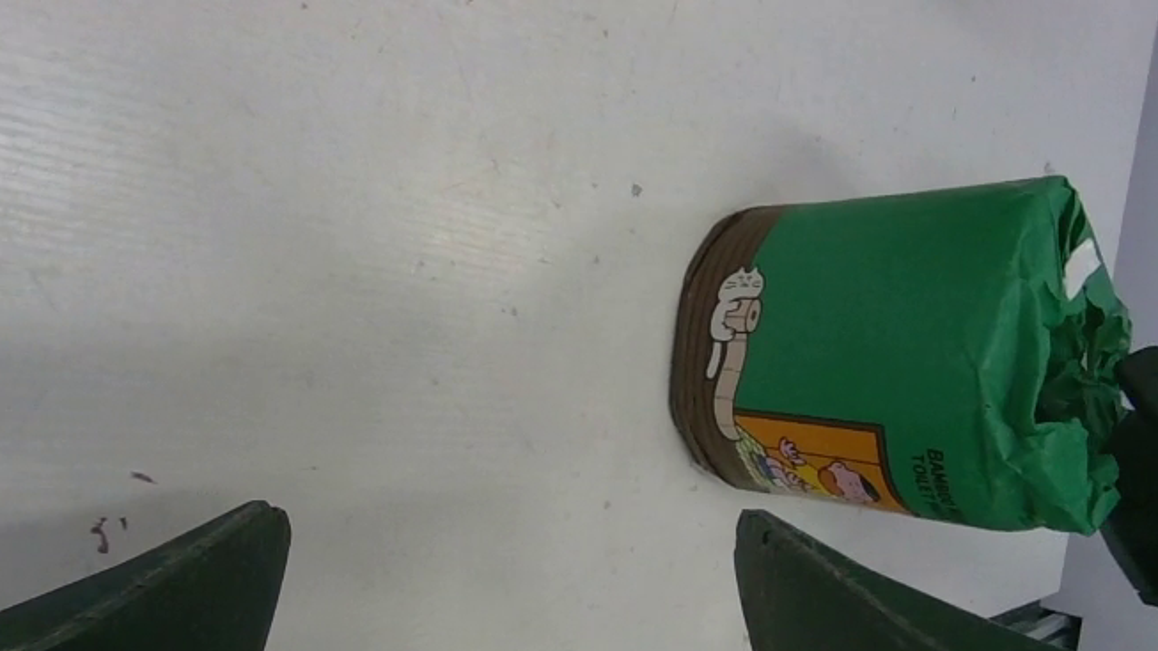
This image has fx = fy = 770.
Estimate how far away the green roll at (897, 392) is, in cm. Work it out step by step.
Real size ≈ 10.3 cm
Edge pixels: (888, 509), (913, 194)
Size in the image = sqrt((913 - 888)^2 + (509 - 194)^2) = 316 px
Depth = focal length * real size / size in the image = 770 * 10.3 / 316 = 25.1 cm
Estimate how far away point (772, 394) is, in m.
0.26
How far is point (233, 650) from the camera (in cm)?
12.5
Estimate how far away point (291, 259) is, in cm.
20.1
